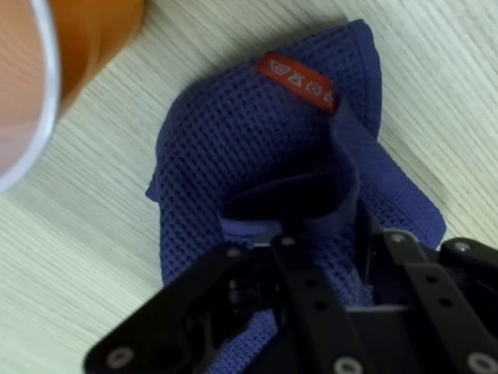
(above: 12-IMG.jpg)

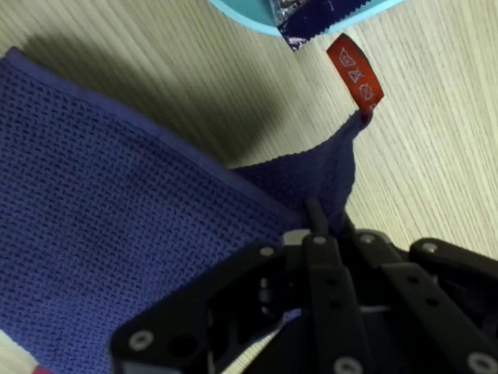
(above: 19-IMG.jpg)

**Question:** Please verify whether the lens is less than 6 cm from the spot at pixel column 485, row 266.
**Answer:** Nope.

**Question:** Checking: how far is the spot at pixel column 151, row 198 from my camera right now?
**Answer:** Approx. 19.8 cm.

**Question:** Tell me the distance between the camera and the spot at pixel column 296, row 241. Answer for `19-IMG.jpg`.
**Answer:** Approx. 13.2 cm.

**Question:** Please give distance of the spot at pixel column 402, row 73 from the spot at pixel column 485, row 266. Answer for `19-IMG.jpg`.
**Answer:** Approx. 15.2 cm.

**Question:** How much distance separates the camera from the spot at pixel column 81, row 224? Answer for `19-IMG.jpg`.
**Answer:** Approx. 20.9 cm.

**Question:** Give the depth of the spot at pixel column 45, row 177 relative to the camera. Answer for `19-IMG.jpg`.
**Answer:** Approx. 20.7 cm.

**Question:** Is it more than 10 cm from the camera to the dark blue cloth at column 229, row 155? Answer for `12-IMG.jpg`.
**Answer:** Yep.

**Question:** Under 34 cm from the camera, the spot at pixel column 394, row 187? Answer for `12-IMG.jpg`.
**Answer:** Yep.

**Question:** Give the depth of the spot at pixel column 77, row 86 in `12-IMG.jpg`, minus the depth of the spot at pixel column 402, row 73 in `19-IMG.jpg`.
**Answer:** -12.1 cm.

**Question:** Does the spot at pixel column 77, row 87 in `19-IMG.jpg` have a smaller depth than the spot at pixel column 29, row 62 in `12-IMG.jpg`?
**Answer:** Nope.

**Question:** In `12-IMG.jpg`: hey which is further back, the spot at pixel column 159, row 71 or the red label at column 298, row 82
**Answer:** The spot at pixel column 159, row 71.

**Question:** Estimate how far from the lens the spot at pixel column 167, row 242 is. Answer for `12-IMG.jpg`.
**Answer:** Approx. 18.3 cm.

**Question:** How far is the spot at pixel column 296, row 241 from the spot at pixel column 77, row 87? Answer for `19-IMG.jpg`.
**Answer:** Approx. 14.5 cm.

